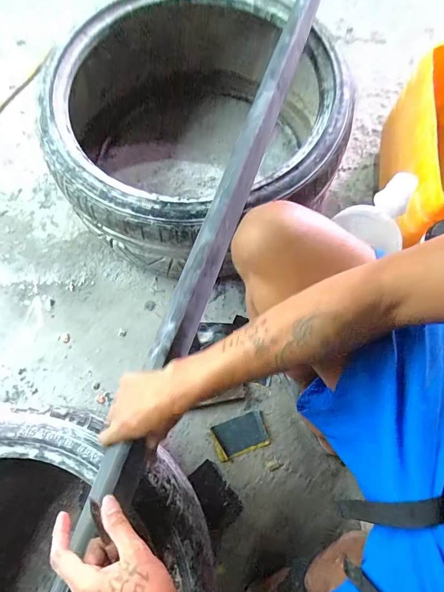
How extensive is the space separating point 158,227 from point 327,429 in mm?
418

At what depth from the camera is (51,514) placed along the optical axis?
0.639m

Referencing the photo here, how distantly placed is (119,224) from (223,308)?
1.003 ft

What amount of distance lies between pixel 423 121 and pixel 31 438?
95.8 cm

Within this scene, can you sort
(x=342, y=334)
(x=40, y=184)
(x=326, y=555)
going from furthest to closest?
(x=40, y=184) > (x=326, y=555) > (x=342, y=334)

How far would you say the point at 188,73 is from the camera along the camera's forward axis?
38.87 inches

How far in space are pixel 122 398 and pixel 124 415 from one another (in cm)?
2.0

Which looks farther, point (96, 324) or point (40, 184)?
point (40, 184)

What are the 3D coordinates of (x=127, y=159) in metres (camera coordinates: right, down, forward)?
(-0.259, -0.365, 0.938)

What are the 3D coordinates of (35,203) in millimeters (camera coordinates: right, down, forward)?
(-478, -232, 866)

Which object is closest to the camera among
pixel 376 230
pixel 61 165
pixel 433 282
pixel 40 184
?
pixel 433 282

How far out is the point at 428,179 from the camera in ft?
2.053

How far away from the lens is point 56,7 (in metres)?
1.238

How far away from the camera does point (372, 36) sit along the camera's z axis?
1.091 metres

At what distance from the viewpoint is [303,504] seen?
0.638m

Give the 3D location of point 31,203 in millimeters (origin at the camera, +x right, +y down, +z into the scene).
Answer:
(-489, -233, 867)

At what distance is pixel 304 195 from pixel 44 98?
1.711 ft

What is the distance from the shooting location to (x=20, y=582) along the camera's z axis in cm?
59.9

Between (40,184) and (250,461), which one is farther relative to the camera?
(40,184)

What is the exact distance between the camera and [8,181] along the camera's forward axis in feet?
2.906

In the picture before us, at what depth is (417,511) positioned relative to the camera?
1.081 feet

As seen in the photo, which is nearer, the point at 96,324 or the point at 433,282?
the point at 433,282

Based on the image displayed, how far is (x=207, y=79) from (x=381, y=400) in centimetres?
97.0
